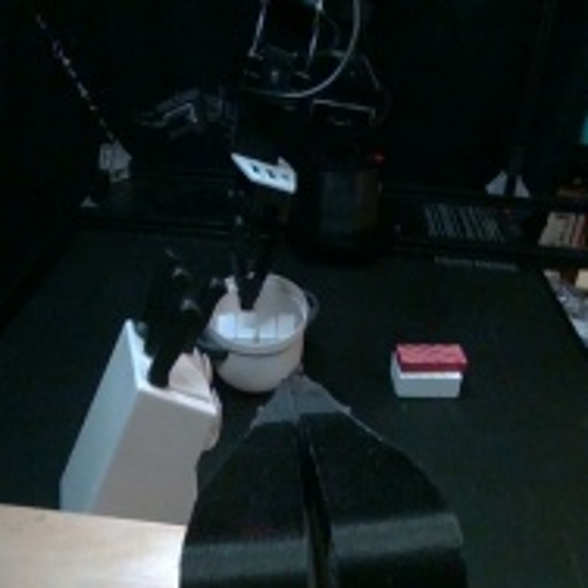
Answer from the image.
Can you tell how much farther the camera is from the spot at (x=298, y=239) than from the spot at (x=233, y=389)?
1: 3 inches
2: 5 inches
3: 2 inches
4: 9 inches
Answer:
4: 9 inches
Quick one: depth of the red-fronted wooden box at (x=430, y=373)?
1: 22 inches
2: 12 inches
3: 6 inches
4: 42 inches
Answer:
1: 22 inches
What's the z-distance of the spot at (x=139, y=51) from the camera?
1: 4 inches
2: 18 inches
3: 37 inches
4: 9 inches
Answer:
3: 37 inches
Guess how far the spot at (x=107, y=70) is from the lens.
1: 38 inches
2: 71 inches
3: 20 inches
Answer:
1: 38 inches
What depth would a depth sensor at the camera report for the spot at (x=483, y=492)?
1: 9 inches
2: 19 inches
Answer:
2: 19 inches
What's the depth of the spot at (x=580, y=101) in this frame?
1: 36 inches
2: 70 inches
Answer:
1: 36 inches
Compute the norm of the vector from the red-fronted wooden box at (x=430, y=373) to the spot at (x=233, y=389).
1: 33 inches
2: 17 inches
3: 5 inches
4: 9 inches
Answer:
4: 9 inches
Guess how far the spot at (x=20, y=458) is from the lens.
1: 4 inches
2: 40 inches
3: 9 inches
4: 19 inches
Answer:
4: 19 inches
